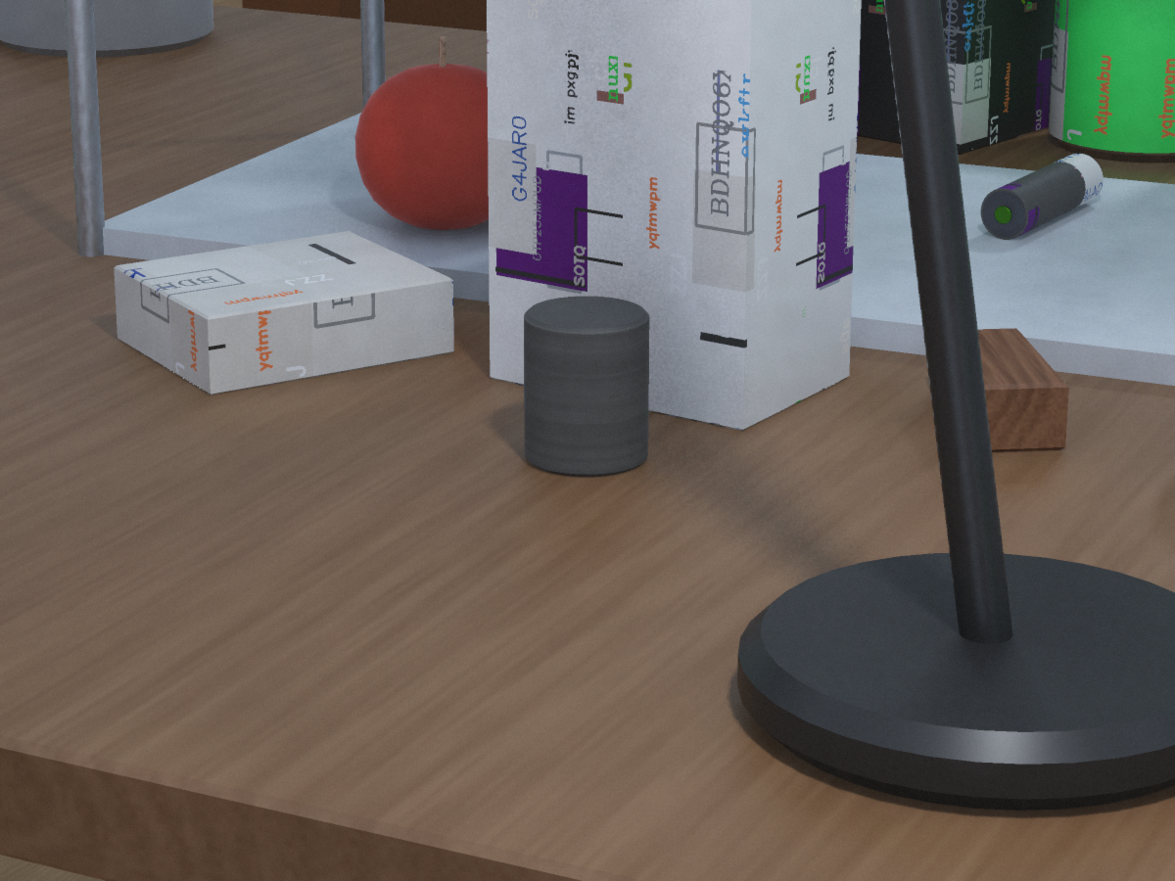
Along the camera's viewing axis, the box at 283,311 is 0.897 m out.
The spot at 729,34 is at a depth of 0.827 m.
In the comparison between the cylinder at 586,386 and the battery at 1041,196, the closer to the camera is the cylinder.
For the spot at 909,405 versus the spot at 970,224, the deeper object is the spot at 970,224.
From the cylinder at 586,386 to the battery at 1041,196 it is 0.281 m.
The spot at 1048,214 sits 1.040 m from the camera.
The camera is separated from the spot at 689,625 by 0.719 m.
